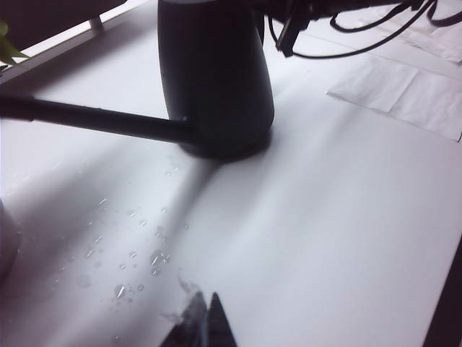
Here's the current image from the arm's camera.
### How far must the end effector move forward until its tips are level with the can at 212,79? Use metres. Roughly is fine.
0.30

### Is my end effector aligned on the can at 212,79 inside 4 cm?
Yep

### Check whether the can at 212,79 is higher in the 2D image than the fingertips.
Yep

